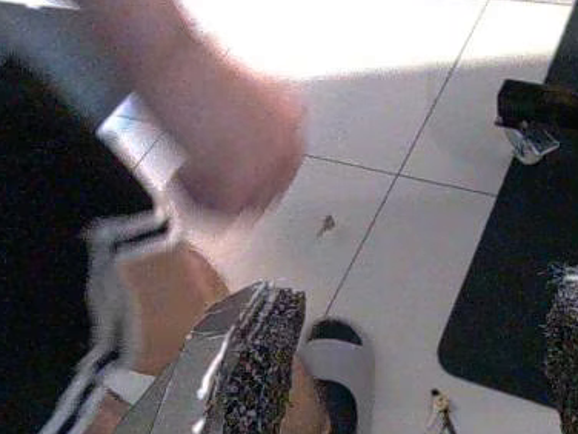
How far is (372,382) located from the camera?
0.852 meters

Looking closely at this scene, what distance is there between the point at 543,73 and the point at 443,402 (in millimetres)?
624

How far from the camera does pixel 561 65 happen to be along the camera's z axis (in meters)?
1.075

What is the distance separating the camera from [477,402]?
2.585ft

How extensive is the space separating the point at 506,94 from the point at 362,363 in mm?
451

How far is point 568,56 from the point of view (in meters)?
1.083

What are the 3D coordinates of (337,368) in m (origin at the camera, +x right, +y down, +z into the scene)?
(0.069, 0.211, 0.872)

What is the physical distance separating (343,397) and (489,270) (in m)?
0.283

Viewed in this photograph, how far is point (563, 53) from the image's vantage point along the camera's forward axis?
1.089 m

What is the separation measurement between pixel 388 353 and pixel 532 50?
2.103ft

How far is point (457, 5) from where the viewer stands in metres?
1.251

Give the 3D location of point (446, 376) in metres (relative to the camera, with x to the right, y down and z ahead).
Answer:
(0.211, 0.213, 0.820)

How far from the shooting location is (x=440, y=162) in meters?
1.038

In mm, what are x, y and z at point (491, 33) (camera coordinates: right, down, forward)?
(390, -355, 1179)

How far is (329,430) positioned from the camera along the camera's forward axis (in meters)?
0.776

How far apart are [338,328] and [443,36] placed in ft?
2.113

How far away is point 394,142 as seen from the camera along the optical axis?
1.091 m
